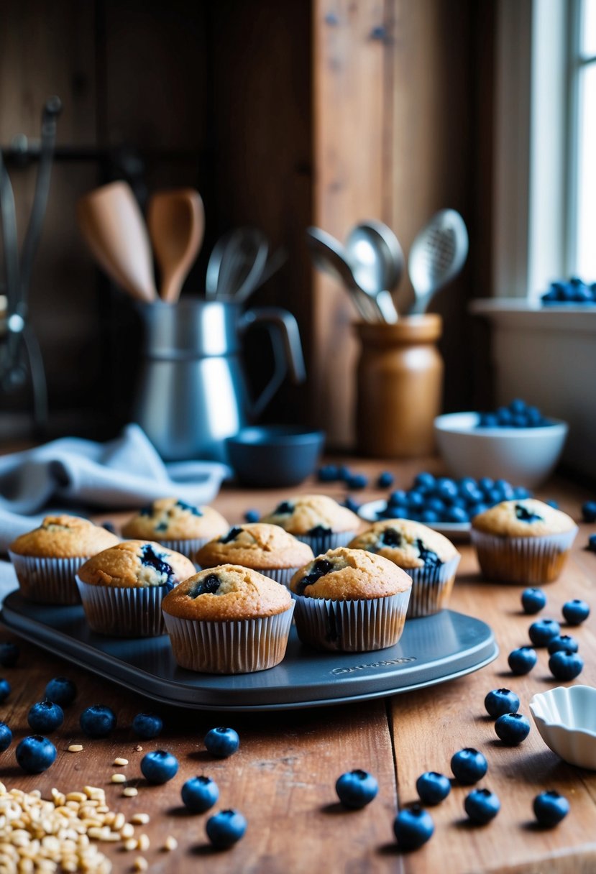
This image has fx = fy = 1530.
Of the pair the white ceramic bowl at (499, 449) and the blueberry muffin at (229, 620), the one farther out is the white ceramic bowl.
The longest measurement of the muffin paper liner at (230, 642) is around 0.07 m.
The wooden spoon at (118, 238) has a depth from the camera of 1.57 m.
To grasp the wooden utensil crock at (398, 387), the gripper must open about 0.09 m.
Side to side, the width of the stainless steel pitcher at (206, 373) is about 0.18 m.
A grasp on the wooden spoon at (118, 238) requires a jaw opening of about 0.06 m.
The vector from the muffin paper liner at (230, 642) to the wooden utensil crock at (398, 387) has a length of 0.69 m.
